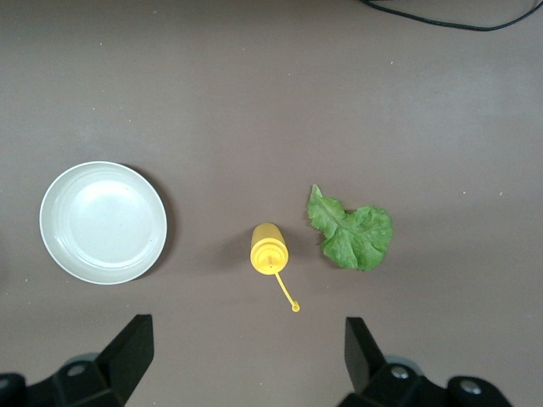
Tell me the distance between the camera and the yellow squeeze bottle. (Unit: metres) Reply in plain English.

Estimated at 0.404 m.

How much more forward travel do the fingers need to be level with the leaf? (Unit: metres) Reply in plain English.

0.380 m along the approach axis.

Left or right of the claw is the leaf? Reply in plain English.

Hmm, right.

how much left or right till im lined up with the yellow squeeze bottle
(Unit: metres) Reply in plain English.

About 0.007 m right.

